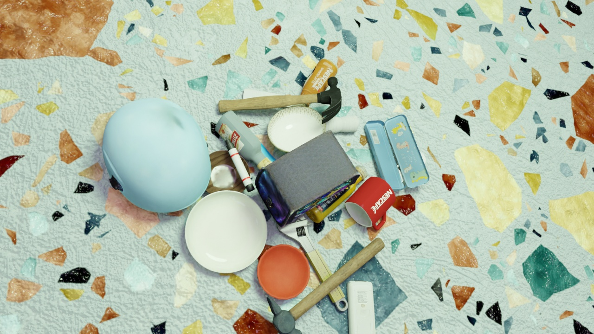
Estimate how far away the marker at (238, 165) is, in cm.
100.1
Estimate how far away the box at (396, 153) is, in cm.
113.5
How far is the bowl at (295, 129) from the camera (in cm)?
106.3
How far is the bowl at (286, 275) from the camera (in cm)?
97.1
